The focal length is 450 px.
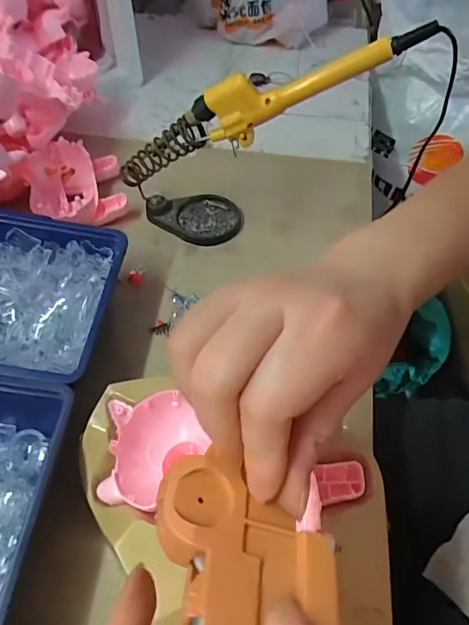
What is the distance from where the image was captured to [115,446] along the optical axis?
27.1 cm

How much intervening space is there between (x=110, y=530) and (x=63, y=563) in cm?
4.8

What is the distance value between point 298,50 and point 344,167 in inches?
13.70

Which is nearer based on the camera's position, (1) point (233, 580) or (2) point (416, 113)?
(1) point (233, 580)

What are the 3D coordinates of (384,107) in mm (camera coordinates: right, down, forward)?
(228, -312, 680)

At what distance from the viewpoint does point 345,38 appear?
76.6 centimetres

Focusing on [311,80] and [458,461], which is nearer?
[311,80]

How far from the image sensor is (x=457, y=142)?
0.723 meters

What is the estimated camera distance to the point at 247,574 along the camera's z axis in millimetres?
143

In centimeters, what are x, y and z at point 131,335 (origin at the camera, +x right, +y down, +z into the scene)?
(-8.6, 2.0, 37.5)

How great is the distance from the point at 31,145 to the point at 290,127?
0.967ft

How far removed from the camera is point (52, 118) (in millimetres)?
474

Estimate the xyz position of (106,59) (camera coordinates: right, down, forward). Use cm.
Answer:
(-18.7, -36.8, 65.0)

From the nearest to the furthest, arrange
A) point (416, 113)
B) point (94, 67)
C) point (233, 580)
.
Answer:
point (233, 580) → point (94, 67) → point (416, 113)

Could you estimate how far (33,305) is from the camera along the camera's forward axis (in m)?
0.357

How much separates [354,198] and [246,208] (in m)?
0.122

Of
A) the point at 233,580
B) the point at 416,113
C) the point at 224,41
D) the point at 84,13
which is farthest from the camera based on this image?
the point at 224,41

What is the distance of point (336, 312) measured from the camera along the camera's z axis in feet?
0.482

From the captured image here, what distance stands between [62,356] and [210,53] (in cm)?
69.7

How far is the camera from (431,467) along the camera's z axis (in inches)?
17.06

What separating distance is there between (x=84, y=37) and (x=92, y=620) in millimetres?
715

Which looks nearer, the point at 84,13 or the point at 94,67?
the point at 94,67

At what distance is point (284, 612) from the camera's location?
0.436 ft
